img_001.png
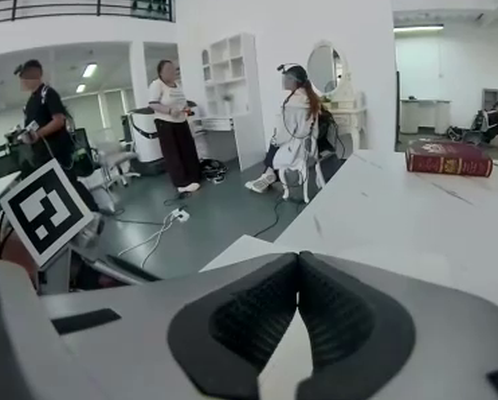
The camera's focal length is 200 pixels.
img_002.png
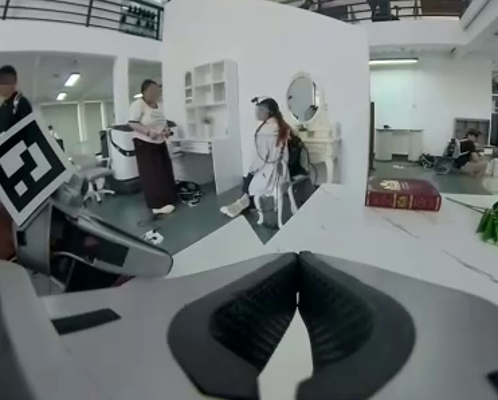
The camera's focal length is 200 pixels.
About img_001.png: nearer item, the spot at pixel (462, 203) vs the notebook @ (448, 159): The spot at pixel (462, 203).
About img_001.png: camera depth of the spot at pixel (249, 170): 2.966 meters.
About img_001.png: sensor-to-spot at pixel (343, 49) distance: 1.731 meters.
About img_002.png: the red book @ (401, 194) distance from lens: 0.490 meters.
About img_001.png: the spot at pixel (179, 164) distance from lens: 2.625 meters.
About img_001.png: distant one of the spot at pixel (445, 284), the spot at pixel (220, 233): The spot at pixel (220, 233).
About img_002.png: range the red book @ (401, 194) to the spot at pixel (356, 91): 2.082 meters.
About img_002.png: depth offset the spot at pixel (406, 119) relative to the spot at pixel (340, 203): 2.868 meters.
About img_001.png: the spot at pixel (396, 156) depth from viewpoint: 0.520 meters.
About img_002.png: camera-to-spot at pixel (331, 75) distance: 2.009 meters.
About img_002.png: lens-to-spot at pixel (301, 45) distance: 2.032 meters.
